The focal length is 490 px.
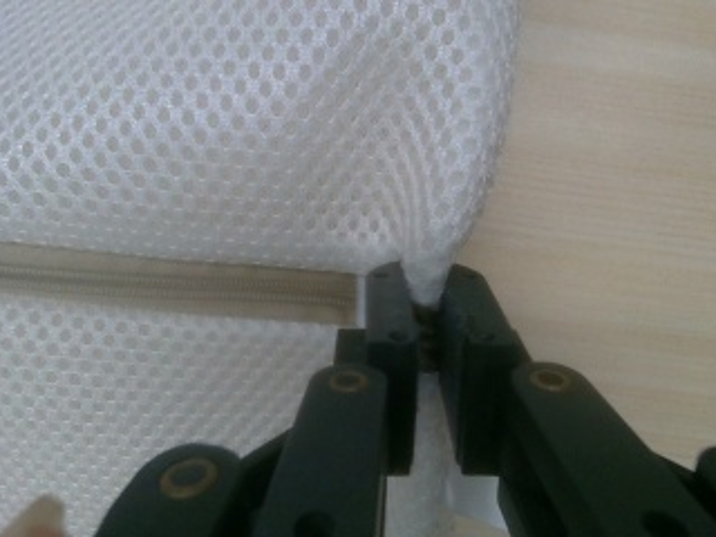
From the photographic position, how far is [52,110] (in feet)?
0.333

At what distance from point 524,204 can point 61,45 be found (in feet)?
0.402

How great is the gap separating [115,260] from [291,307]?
4.2 cm

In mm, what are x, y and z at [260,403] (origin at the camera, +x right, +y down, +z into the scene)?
(-24, 33, 121)

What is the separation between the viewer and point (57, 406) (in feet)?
0.411

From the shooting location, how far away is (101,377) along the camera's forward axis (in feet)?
0.397

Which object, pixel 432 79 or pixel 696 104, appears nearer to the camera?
pixel 432 79

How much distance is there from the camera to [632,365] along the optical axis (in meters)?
0.146

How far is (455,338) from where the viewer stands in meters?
0.082

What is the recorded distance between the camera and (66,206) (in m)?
0.103

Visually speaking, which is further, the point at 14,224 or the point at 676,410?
the point at 676,410

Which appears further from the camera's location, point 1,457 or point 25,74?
point 1,457

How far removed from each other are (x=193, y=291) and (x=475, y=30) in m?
0.083

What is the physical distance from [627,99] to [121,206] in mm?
137

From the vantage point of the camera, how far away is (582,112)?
139mm

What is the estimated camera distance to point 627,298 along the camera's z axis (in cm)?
14.4

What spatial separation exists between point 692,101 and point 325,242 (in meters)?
0.116

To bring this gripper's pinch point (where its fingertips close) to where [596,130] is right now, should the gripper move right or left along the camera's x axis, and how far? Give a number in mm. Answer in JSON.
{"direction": "right", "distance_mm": 57}

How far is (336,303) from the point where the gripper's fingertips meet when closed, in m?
0.018

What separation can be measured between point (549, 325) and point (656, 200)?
4.8 centimetres

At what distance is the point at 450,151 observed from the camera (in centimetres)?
9.2

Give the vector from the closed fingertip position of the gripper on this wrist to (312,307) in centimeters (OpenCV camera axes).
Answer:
(-2.4, 0.3, 0.3)

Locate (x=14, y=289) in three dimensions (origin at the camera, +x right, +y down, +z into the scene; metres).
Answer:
(-0.080, 0.005, 0.115)

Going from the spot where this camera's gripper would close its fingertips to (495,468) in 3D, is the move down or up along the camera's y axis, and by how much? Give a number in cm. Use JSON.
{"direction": "down", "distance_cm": 2.5}

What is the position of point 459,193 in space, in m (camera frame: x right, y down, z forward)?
(0.019, -0.014, 0.092)
